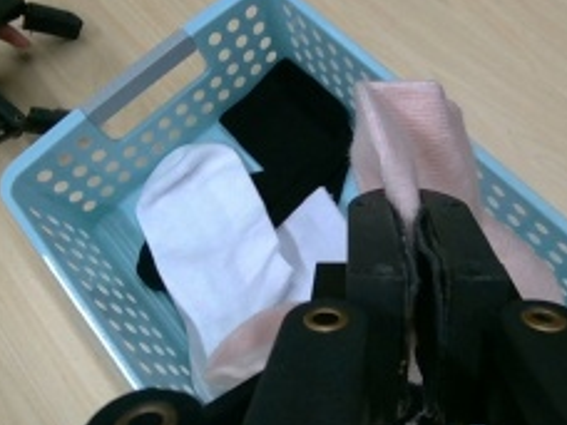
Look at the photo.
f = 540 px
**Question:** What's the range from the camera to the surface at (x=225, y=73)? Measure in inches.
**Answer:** About 15.0in.

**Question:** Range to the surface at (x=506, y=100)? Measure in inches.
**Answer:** It's about 14.5in away.

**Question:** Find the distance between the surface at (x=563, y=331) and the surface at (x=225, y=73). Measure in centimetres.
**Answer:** 34.3cm or so.

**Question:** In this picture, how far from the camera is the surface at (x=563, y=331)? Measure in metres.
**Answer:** That's 0.064m.

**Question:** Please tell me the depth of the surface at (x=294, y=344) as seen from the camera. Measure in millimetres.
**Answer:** The surface at (x=294, y=344) sits about 68mm away.

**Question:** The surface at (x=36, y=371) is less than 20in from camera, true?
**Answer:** Yep

